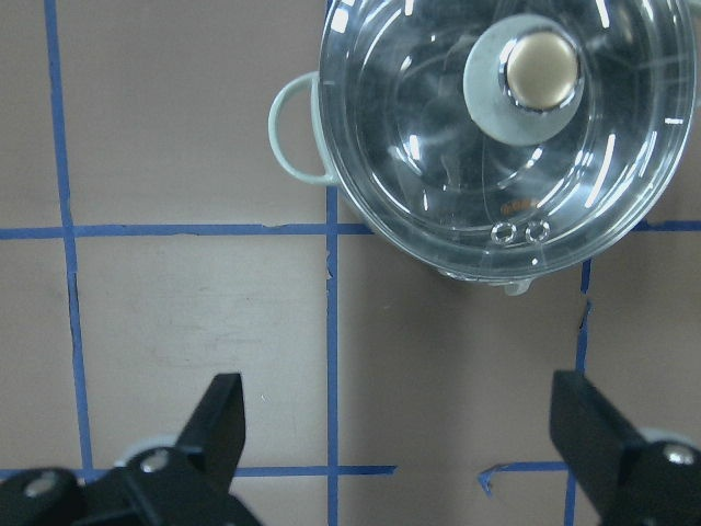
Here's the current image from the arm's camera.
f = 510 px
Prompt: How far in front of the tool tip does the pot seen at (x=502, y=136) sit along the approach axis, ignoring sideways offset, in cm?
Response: 15cm.

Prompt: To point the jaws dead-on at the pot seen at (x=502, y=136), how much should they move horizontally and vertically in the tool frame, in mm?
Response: 64mm right, 80mm up.

